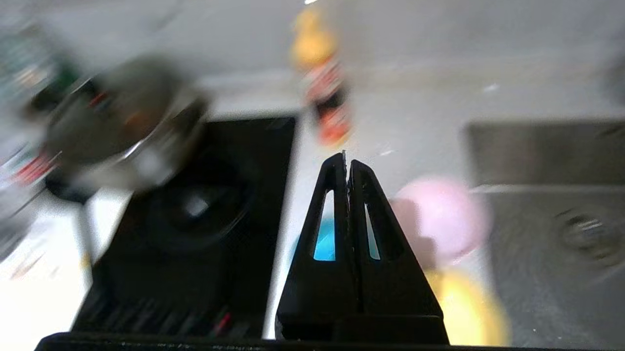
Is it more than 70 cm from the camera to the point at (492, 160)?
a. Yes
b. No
b
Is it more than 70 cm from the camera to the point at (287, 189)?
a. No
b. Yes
a
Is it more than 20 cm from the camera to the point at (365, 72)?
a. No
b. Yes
b
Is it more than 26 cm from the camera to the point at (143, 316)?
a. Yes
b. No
a
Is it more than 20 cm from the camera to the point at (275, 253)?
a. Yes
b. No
a
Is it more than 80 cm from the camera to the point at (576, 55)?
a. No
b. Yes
a
